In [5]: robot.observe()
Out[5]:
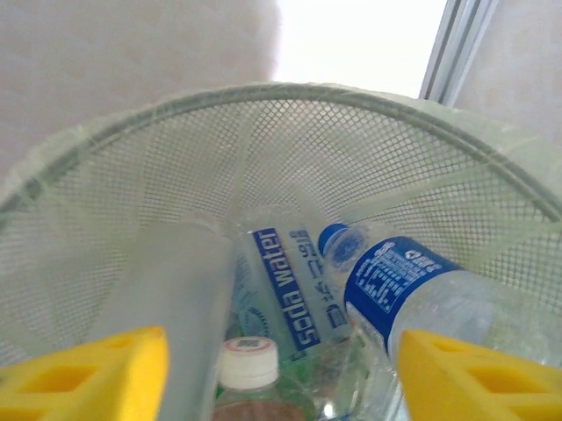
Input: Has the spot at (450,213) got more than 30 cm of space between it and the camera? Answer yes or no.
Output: no
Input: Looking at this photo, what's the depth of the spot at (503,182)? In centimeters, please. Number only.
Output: 14.5
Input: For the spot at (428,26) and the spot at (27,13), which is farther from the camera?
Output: spot at (428,26)
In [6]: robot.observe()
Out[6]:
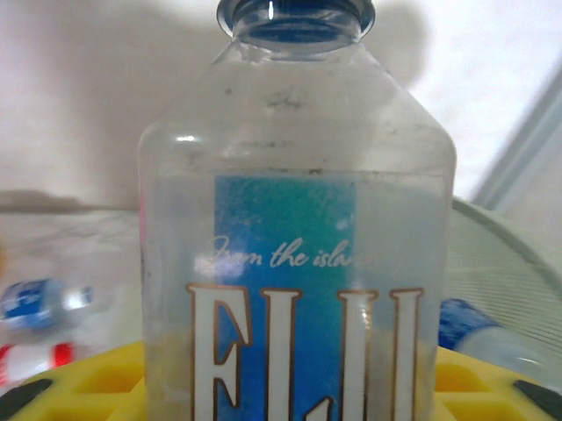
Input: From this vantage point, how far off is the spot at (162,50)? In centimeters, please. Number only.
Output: 40.6
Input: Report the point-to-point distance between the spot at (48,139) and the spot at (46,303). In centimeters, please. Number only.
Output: 23.9
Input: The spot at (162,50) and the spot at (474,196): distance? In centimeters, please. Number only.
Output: 55.9
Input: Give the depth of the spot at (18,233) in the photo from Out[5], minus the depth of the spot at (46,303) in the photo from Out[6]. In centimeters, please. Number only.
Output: -28.5
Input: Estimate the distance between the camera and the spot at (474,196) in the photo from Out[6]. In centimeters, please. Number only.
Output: 62.0
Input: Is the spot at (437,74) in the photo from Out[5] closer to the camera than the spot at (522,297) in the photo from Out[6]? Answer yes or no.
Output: no
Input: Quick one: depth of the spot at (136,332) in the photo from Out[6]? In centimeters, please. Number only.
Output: 47.4
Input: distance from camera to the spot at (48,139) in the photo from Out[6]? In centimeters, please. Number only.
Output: 50.7
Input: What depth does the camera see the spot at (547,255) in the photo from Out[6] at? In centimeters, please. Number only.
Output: 22.8
